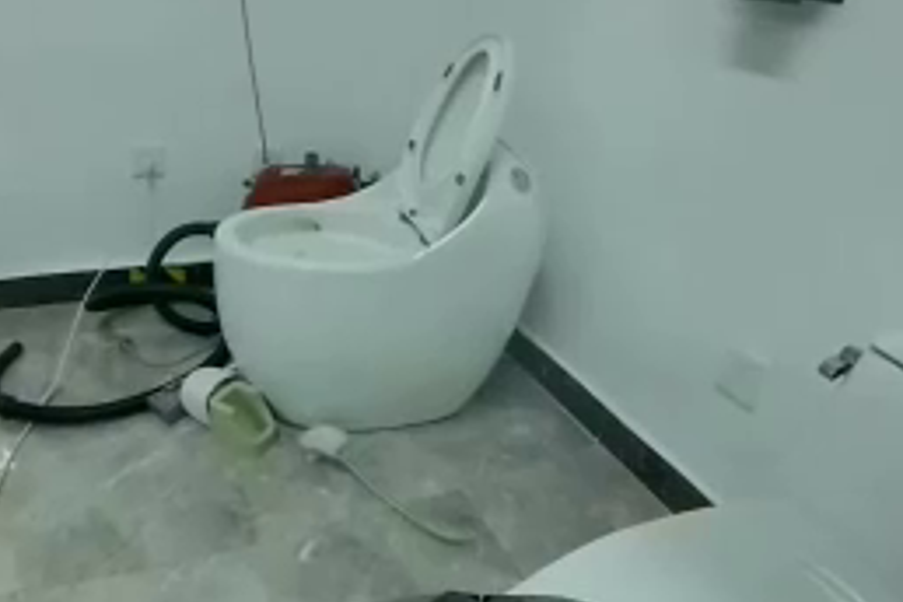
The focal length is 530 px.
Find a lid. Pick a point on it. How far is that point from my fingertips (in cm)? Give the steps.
Where the fingertips would meet: at (515, 568), depth ≈ 11.0 cm
Lid: at (421, 194), depth ≈ 116.1 cm
Forward = object depth − fingertip depth = 116.1 − 11.0 = 105.1 cm
Right of the fingertips ≈ -13.6 cm
Down from the fingertips ≈ -35.2 cm
Straight-line distance = √(forward² + right² + down²) = √(105.1² + (-13.6)² + (-35.2)²) = 111.7 cm
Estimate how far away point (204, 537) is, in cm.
83.8
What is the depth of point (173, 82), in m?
1.300
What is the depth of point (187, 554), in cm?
79.7
